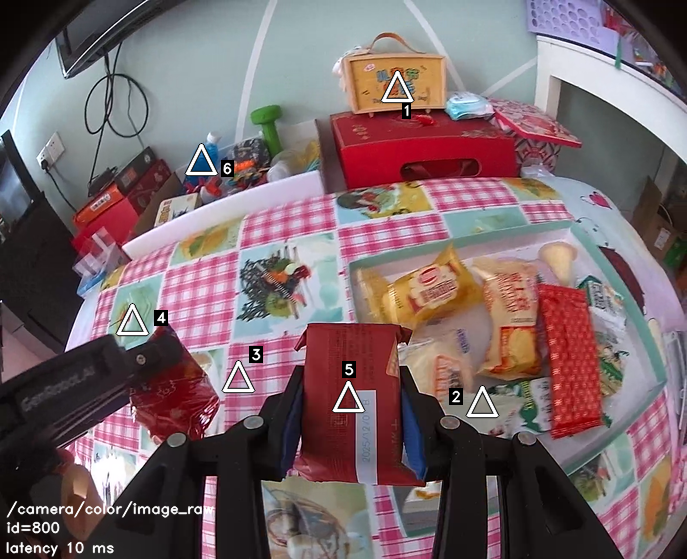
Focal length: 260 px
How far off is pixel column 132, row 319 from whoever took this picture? 28.4 cm
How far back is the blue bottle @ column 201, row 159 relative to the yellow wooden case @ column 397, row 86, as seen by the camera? 8.6 cm
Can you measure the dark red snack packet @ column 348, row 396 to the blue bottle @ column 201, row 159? 63.0 cm
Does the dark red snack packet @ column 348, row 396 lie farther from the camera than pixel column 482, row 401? no
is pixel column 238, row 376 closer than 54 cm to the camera yes
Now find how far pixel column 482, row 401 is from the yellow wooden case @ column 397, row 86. 55.9 cm
